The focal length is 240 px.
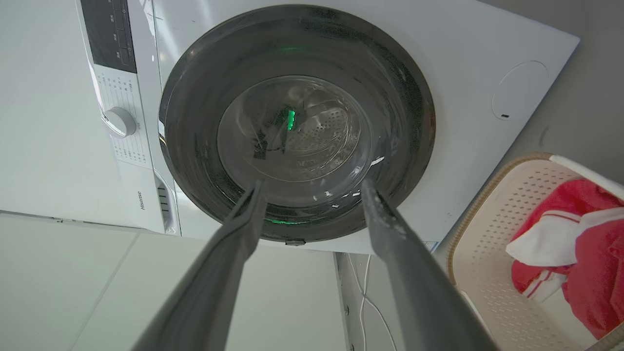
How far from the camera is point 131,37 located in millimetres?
378

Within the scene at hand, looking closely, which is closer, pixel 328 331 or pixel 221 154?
pixel 221 154

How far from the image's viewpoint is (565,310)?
15.28 inches

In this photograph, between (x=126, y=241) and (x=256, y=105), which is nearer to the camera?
(x=256, y=105)

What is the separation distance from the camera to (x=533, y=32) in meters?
0.401

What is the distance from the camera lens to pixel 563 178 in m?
0.391

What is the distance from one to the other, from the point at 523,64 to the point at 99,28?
2.454 feet

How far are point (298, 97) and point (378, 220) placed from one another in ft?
1.351

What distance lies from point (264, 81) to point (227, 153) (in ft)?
0.545

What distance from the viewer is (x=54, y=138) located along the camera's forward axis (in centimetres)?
52.2

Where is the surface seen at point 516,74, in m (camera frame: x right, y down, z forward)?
(0.395, -0.188, 0.442)

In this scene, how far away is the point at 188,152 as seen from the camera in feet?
1.461

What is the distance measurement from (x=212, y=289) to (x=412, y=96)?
42.0cm

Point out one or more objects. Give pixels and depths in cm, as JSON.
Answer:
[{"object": "basket", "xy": [507, 204], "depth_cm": 44.5}]

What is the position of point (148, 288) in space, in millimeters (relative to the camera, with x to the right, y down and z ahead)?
(-780, 562, 1133)

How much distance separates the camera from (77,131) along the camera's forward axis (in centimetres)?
51.0

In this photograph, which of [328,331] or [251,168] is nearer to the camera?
[251,168]

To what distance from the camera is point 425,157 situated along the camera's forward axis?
1.544ft
